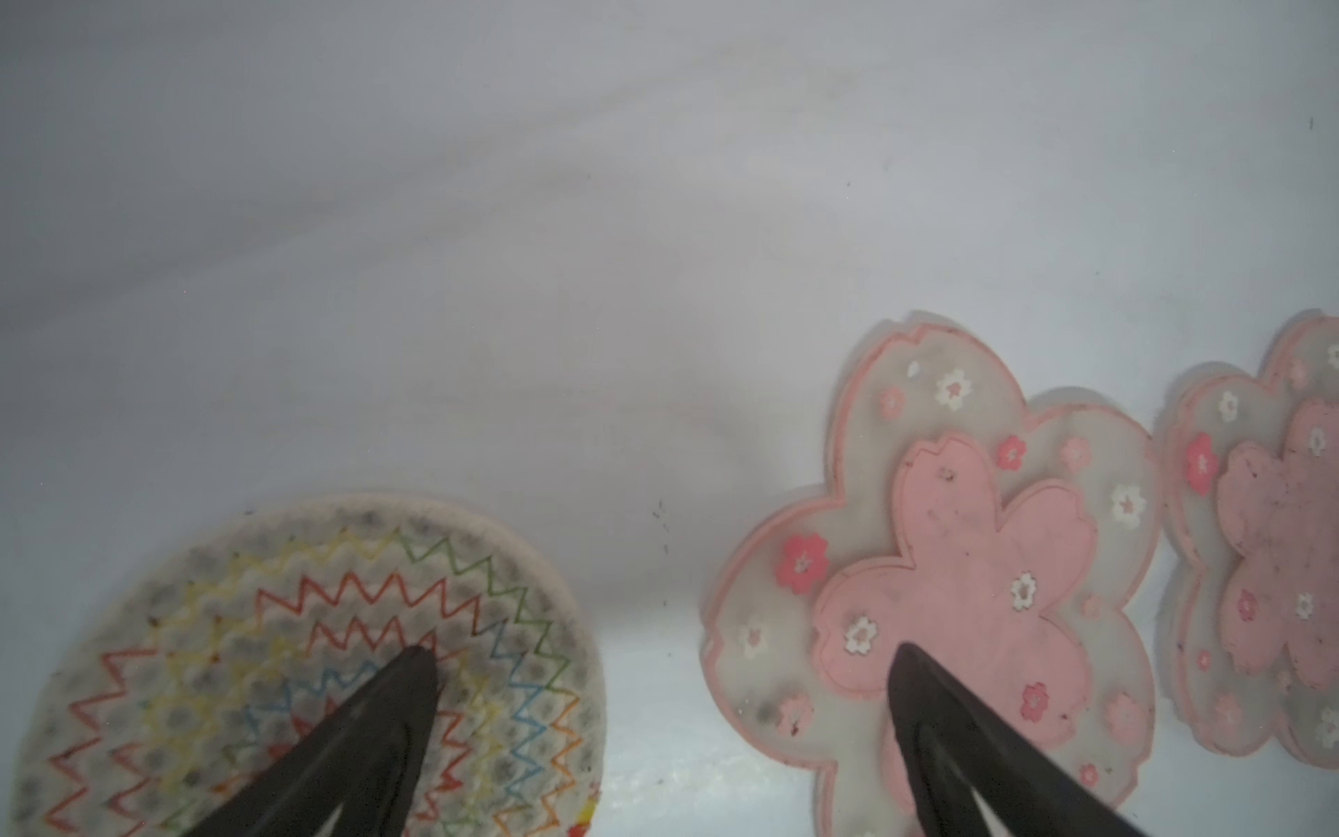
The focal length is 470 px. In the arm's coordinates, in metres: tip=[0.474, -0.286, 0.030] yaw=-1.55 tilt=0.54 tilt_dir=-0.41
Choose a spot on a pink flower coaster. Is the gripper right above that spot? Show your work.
Pink flower coaster: at (978, 536)
Spot straight below the gripper: (638, 634)
Gap right in the image ≈ 0.101 m
Gap up in the image ≈ 0.016 m
Image right, in the arm's axes = (cos(yaw), sin(yaw)) = (cos(-1.55), sin(-1.55)) = (0.021, -1.000)
Image up, in the arm's axes = (-sin(yaw), cos(yaw)) = (1.000, 0.021)
Move = gap right * image right + gap up * image up = 0.101 * (0.021, -1.000) + 0.016 * (1.000, 0.021) = (0.018, -0.101) m
Target = tip + move = (0.474, -0.286) + (0.018, -0.101) = (0.492, -0.387) m
Distance to move = sqrt(0.018^2 + (-0.101)^2) = 0.103 m
Lined up (within 0.02 m)? 0.103 >= 0.02, so no
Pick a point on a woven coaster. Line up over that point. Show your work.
Woven coaster: at (234, 649)
Spot straight below the gripper: (638, 634)
Gap right in the image ≈ -0.081 m
Gap up in the image ≈ 0.007 m, after correcting for the viewing angle (in raw pixels, the point is below the landing spot)
Image right, in the arm's axes = (cos(yaw), sin(yaw)) = (cos(-1.55), sin(-1.55)) = (0.021, -1.000)
Image up, in the arm's axes = (-sin(yaw), cos(yaw)) = (1.000, 0.021)
Move = gap right * image right + gap up * image up = -0.081 * (0.021, -1.000) + 0.007 * (1.000, 0.021) = (0.005, 0.081) m
Target = tip + move = (0.474, -0.286) + (0.005, 0.081) = (0.479, -0.205) m
Distance to move = sqrt(0.005^2 + 0.081^2) = 0.081 m
Lined up before the move (within 0.02 m)? 0.081 >= 0.02, so no
